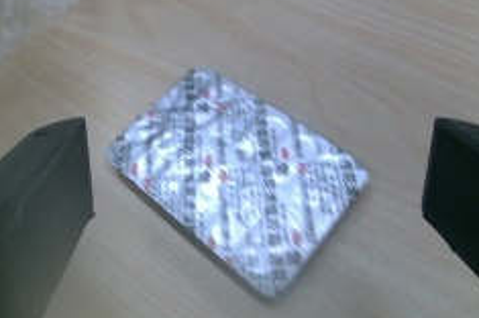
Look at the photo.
Input: the shiny pill pack @ [241, 176], width
(a) 6 cm (b) 3 cm
Output: a
Input: Camera distance of the shiny pill pack @ [241, 176]?
(a) 11 cm (b) 16 cm
Output: b
